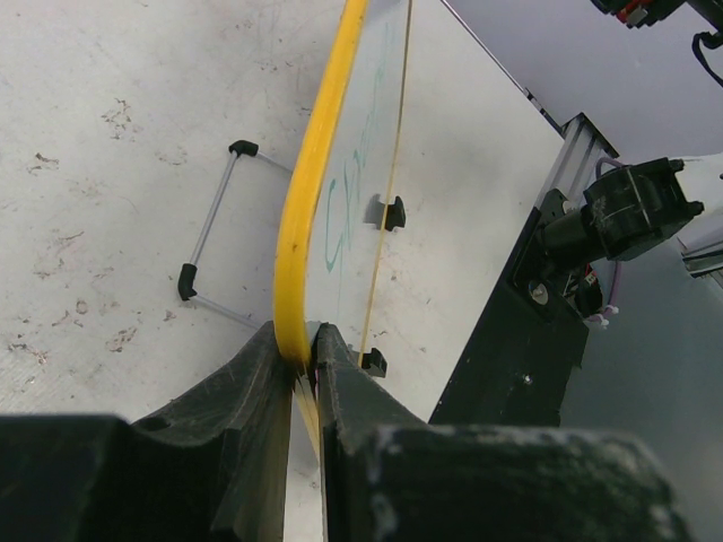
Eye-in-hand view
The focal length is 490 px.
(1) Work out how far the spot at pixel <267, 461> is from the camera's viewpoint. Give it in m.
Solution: Estimated at 0.08 metres.
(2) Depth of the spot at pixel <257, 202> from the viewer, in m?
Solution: Estimated at 0.40 metres.
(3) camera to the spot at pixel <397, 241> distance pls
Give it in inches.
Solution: 19 inches.
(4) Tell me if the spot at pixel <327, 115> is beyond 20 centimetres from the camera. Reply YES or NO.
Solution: NO
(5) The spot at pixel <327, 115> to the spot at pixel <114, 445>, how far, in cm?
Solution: I get 10 centimetres.
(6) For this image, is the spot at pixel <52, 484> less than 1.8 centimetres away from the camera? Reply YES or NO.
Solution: NO
